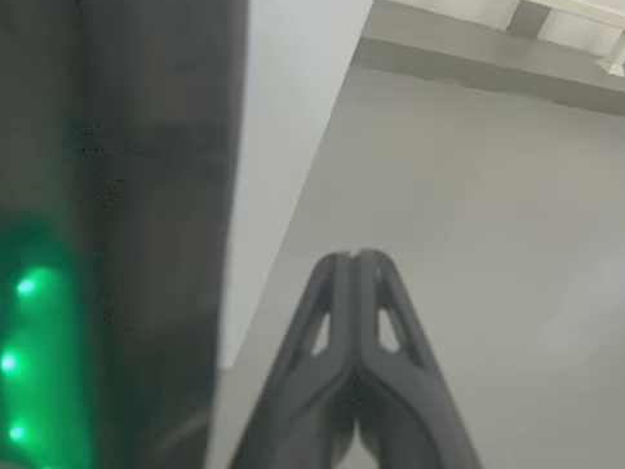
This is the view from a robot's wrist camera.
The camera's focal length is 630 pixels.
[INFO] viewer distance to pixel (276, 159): 46.7 centimetres
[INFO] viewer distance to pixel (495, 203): 110.0 centimetres
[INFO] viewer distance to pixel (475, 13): 166.7 centimetres
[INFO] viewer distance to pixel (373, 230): 92.4 centimetres
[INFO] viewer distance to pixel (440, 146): 119.8 centimetres
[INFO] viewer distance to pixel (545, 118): 148.8 centimetres
